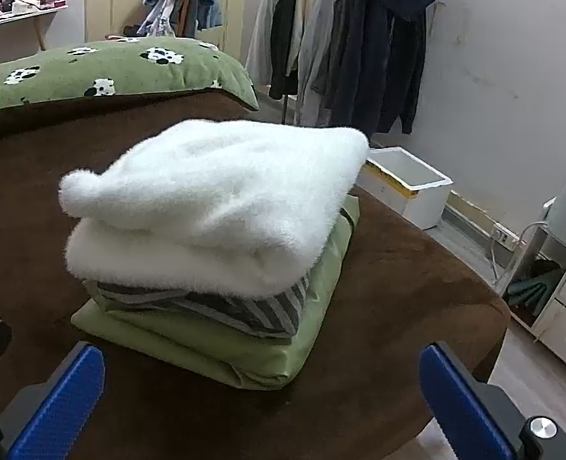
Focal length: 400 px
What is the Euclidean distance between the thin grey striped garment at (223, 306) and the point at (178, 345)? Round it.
7 centimeters
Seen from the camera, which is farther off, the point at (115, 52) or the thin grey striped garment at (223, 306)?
The point at (115, 52)
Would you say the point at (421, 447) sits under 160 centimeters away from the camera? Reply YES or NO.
YES
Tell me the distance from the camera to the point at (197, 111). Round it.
98 centimeters
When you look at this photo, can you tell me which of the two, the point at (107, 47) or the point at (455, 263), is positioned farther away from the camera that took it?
The point at (107, 47)
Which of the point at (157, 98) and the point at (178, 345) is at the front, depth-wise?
The point at (178, 345)
